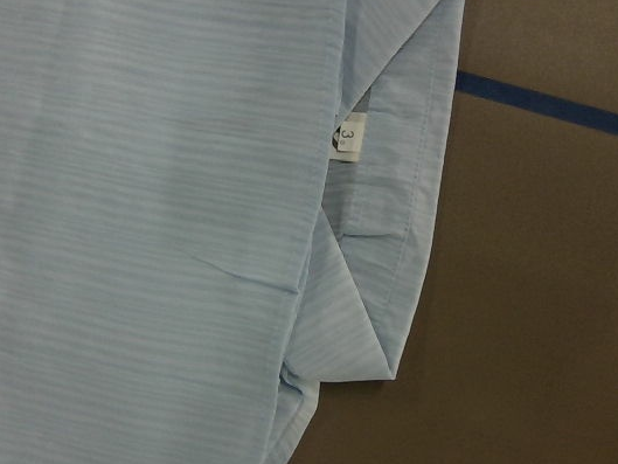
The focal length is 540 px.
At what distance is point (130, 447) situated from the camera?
0.896ft

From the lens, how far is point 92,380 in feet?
0.900

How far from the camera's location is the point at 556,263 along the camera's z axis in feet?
0.835

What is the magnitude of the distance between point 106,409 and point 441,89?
0.229 m

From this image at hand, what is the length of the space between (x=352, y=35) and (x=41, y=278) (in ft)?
0.654

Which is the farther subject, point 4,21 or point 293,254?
point 4,21

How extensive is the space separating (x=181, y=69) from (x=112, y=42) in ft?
0.127

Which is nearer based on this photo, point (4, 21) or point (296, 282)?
point (296, 282)

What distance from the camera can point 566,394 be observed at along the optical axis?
25.3cm

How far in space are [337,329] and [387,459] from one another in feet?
0.221

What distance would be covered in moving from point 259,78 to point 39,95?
0.116 metres

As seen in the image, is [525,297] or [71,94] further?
[71,94]

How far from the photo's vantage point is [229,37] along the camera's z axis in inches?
10.70

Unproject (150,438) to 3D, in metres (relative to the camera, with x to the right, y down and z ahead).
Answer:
(-0.078, 0.102, 0.272)

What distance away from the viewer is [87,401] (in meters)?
0.275

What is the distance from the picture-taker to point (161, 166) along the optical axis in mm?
274

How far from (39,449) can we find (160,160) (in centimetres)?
15.8

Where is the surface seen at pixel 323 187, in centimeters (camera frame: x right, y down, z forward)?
(0.7, -2.2, 26.3)

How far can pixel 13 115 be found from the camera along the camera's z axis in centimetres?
28.3

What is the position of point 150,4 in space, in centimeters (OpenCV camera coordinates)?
(-8.1, -11.7, 27.4)

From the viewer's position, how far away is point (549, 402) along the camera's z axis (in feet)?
0.832
